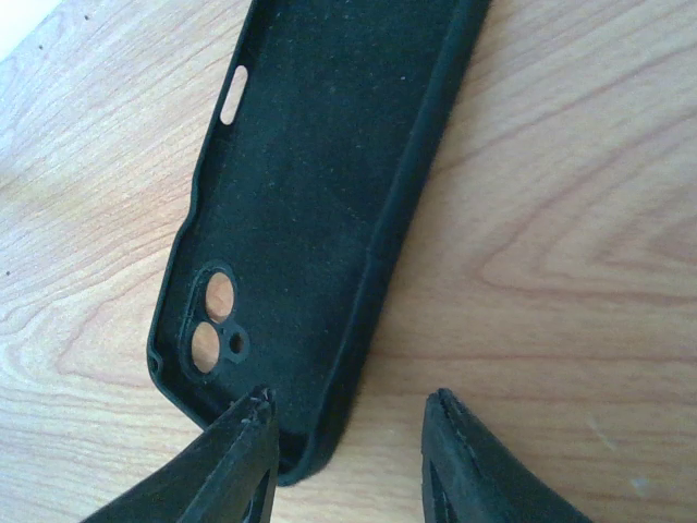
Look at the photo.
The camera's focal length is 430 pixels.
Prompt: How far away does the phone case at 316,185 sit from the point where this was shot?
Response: The camera is 116 millimetres from the phone case at 316,185.

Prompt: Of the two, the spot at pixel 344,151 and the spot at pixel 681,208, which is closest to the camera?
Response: The closer one is the spot at pixel 681,208.

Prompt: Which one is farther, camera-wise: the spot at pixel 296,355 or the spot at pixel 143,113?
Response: The spot at pixel 143,113.

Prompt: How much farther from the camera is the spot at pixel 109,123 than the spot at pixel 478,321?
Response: 101 millimetres more distance.

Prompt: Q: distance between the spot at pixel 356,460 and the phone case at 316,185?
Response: It comes to 72 millimetres.

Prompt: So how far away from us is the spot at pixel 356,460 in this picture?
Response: Maybe 107 millimetres.

